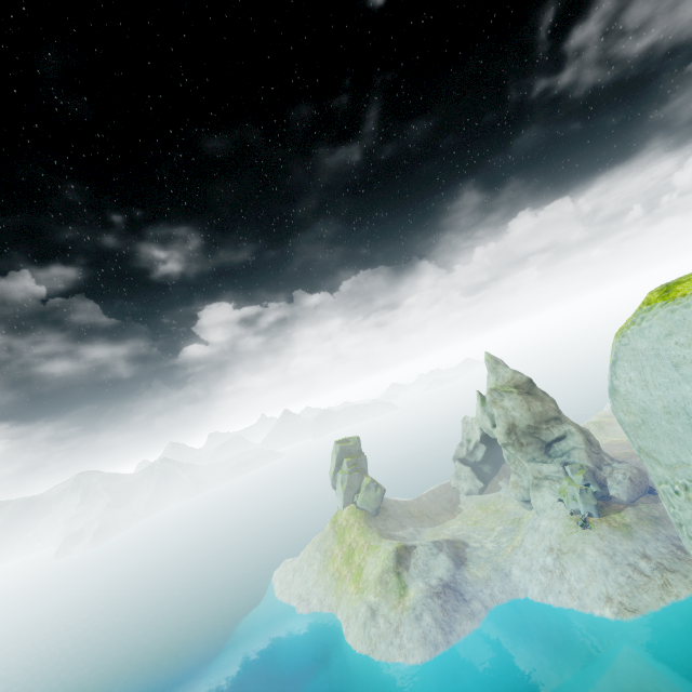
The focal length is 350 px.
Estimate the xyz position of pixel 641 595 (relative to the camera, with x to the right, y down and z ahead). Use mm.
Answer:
(36191, 30501, 42344)

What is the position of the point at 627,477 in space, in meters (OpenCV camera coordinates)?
(44.57, 20.79, 54.75)

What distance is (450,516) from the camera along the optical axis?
76875 millimetres

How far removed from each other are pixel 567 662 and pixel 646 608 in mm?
11436

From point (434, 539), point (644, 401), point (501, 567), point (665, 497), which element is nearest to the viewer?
point (644, 401)

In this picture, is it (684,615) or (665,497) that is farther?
(684,615)

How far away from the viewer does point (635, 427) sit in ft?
11.2

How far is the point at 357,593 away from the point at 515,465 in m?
36.7

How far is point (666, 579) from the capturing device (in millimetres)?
42906

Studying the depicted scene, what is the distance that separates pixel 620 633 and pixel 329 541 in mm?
50347

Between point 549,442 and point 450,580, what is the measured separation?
29701 millimetres

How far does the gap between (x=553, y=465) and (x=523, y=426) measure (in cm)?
772

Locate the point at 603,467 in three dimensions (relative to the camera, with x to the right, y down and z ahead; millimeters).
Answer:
(43158, 20358, 57906)

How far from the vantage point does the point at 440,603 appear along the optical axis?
50.6 meters

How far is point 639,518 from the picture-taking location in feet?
164

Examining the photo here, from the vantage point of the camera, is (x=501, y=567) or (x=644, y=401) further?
(x=501, y=567)

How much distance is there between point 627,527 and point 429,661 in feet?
109

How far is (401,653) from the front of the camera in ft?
156

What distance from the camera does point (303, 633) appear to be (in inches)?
2475

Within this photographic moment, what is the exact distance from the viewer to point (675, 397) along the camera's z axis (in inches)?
115

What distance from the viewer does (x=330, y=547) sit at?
73750 millimetres

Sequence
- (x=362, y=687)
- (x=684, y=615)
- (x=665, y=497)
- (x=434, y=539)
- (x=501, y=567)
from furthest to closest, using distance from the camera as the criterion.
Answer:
(x=434, y=539) → (x=501, y=567) → (x=362, y=687) → (x=684, y=615) → (x=665, y=497)

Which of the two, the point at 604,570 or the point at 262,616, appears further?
the point at 262,616
